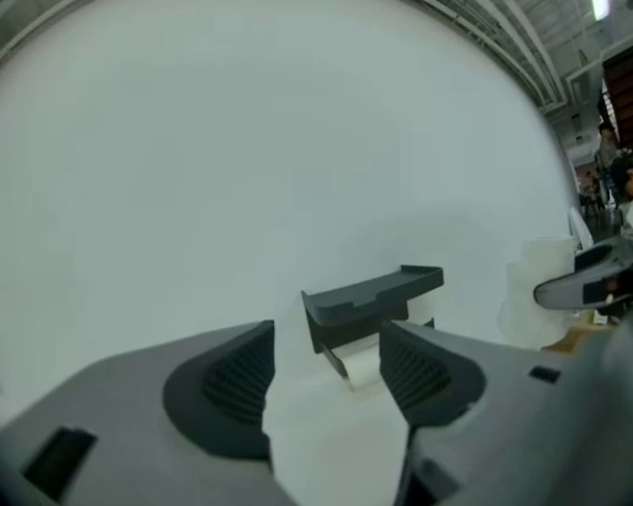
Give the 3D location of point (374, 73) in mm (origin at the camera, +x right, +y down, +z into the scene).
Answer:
(132, -429, 312)

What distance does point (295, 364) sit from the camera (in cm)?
25.0

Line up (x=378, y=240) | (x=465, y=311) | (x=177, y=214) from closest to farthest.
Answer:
(x=177, y=214) → (x=378, y=240) → (x=465, y=311)

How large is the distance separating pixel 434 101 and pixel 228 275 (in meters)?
0.643

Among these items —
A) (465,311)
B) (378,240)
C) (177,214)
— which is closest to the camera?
(177,214)

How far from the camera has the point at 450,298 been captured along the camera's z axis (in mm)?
321

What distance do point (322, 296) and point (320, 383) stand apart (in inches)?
5.60

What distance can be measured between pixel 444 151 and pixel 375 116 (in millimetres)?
199

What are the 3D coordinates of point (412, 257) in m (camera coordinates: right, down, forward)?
(0.167, 0.010, 0.300)

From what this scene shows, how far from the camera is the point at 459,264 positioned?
33.0cm

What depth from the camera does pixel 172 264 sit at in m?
0.218

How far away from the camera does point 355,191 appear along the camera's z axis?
0.914 ft

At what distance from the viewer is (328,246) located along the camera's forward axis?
0.266 meters

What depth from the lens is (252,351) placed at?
2.98 inches

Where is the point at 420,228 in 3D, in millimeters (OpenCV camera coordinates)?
(188, -41, 306)

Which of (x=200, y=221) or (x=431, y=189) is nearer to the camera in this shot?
(x=200, y=221)

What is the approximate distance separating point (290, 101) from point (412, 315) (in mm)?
432

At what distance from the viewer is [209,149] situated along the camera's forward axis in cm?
23.1

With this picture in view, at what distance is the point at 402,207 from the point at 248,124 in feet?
0.965

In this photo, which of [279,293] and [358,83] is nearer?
[279,293]

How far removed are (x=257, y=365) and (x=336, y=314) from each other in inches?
4.02

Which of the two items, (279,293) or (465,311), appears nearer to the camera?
(279,293)

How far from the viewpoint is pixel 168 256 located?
21.7 centimetres
